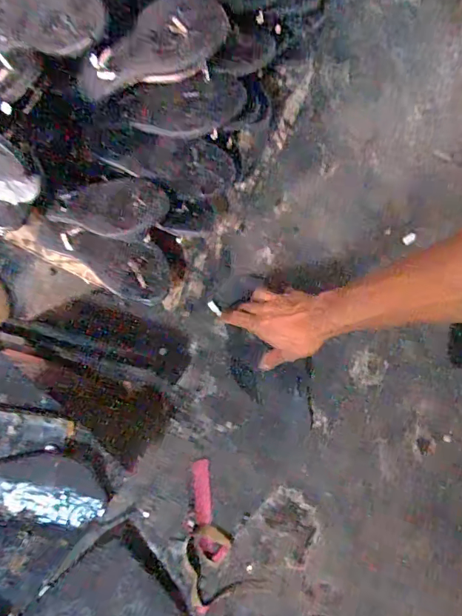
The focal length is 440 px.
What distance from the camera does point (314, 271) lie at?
74.5 cm

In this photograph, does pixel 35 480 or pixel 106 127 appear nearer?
pixel 35 480

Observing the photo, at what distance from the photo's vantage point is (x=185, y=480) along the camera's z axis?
2.139 ft

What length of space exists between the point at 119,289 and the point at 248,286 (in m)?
0.208

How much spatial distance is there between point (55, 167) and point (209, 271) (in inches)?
11.09

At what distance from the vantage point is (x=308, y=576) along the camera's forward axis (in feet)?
2.076

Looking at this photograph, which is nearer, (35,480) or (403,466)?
(35,480)

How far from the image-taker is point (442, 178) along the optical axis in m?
0.743

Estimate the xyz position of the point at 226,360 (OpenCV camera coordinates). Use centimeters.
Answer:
(-0.6, 8.3, 69.7)

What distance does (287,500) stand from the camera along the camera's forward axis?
64.9 centimetres

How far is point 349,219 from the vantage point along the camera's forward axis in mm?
764

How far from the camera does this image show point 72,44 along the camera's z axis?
58.8 centimetres

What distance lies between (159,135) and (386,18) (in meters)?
0.495

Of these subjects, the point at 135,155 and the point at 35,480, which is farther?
the point at 135,155

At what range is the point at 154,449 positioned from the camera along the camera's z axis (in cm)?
65.5

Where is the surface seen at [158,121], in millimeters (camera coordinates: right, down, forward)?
(-106, -272, 639)

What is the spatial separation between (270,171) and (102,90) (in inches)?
11.48

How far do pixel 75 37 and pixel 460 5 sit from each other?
70.5 cm

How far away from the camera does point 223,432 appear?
67.5 cm

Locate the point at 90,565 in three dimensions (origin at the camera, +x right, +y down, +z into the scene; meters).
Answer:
(-0.204, 0.374, 0.637)

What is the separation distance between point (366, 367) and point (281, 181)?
343 mm
